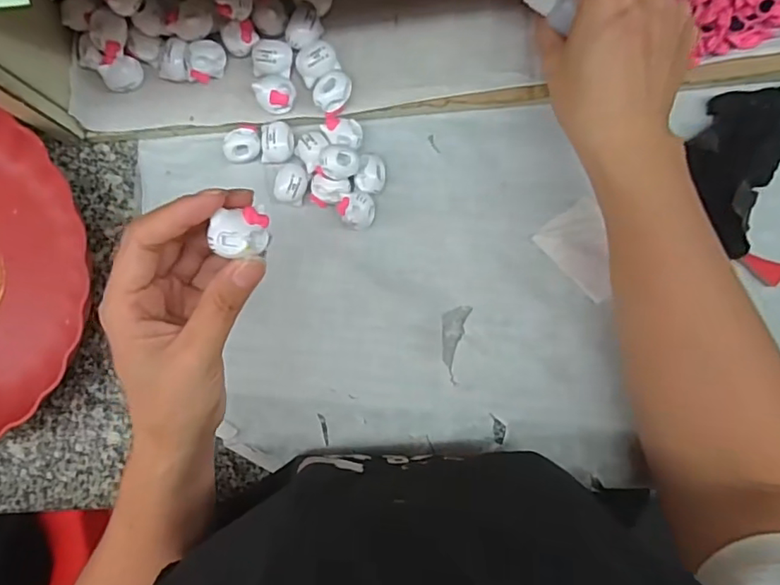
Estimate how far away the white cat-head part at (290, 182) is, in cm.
36.2
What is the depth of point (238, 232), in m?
0.227
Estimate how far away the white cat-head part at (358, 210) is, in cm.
36.0
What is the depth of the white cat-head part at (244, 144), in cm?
36.9
